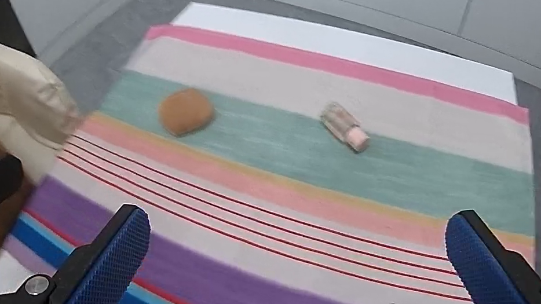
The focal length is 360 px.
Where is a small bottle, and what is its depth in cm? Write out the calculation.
Location: (340, 123)
Edges: (325, 107), (365, 148)
Apparent size = sqrt((365 - 325)**2 + (148 - 107)**2) = 57 px
True size ~ 6.5 cm
Distance = focal length * true size / apparent size = 360 * 6.5 / 57 = 41.1 cm
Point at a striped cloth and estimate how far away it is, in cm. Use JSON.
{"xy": [298, 282], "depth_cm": 29.1}
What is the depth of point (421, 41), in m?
1.224
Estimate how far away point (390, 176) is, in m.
0.365
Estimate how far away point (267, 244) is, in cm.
31.7
